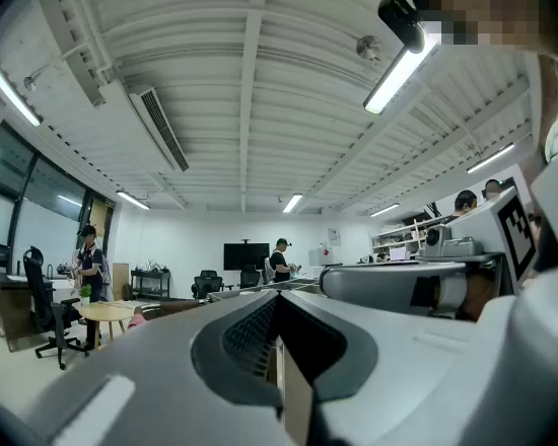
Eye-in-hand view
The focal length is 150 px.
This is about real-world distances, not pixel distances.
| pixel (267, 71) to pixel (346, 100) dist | 102 cm |
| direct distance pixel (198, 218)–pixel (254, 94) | 334 cm |
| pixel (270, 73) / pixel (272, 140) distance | 95 cm |
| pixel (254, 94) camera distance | 137 cm |
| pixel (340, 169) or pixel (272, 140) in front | pixel (272, 140) |
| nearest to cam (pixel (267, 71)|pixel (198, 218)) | pixel (267, 71) |
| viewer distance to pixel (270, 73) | 115 cm |
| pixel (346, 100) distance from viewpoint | 146 cm |
